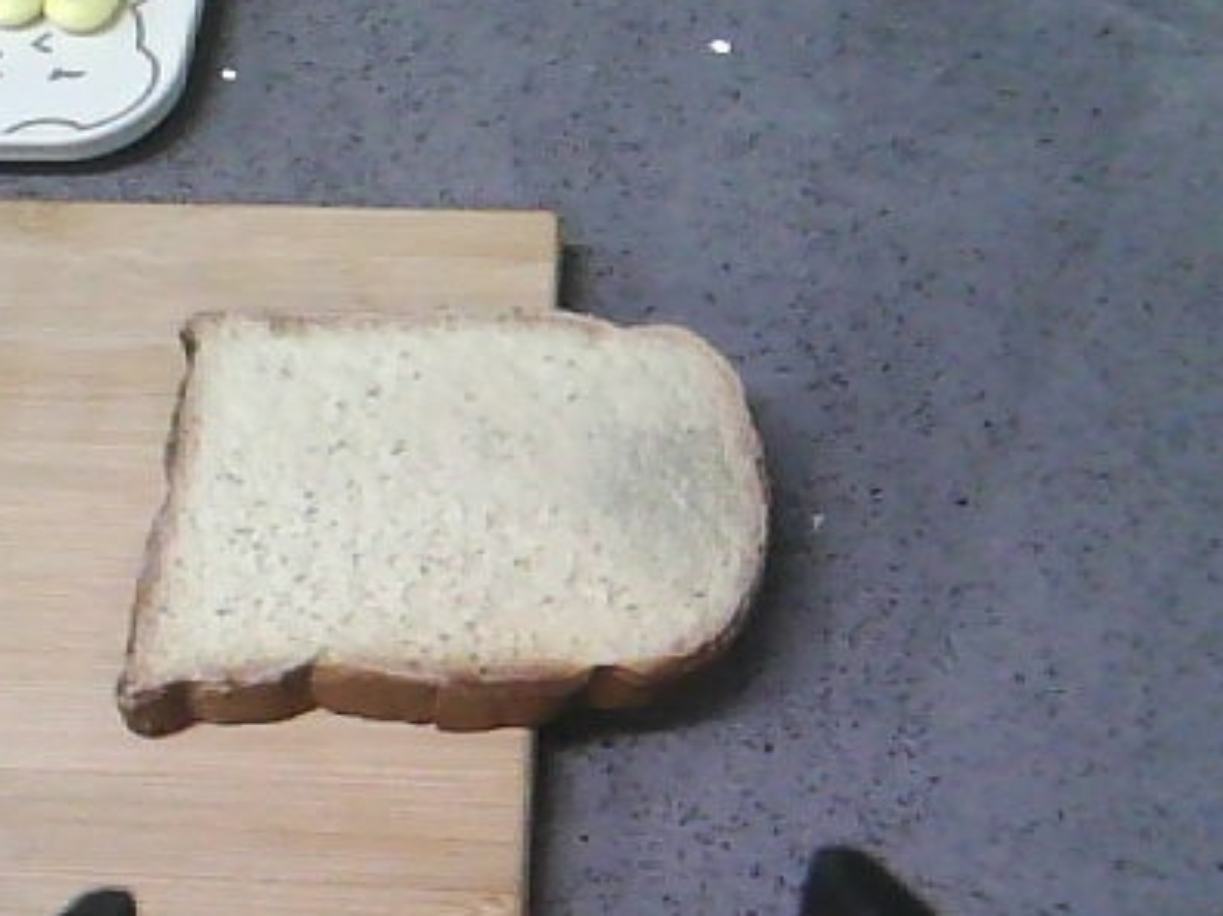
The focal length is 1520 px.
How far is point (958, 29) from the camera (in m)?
0.47
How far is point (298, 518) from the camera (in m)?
0.34
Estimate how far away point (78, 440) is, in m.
0.38
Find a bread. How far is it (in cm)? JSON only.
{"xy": [441, 518], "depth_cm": 33.9}
